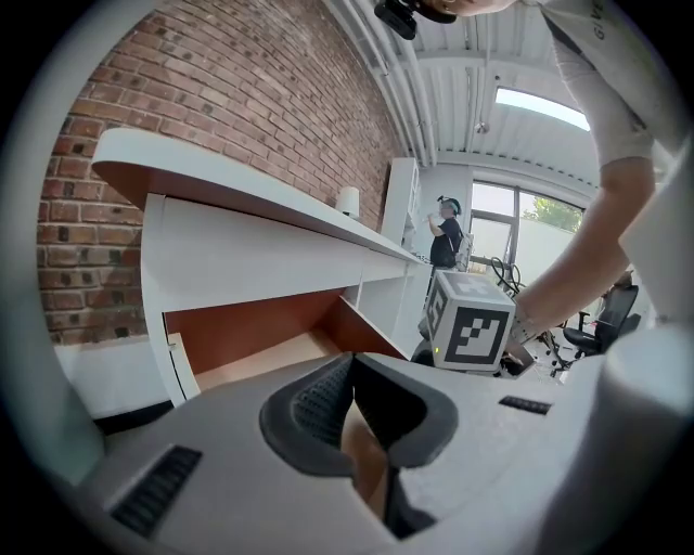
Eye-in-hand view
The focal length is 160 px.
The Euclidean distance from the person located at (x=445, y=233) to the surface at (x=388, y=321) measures 1254mm.
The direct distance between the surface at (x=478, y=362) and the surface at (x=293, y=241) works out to 214mm.
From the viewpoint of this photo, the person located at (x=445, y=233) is 1530mm away.
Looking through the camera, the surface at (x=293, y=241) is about 165mm away.
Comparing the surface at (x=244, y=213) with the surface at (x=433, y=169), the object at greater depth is the surface at (x=433, y=169).
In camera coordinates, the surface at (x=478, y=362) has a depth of 114mm.
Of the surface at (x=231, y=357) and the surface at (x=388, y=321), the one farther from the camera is the surface at (x=388, y=321).
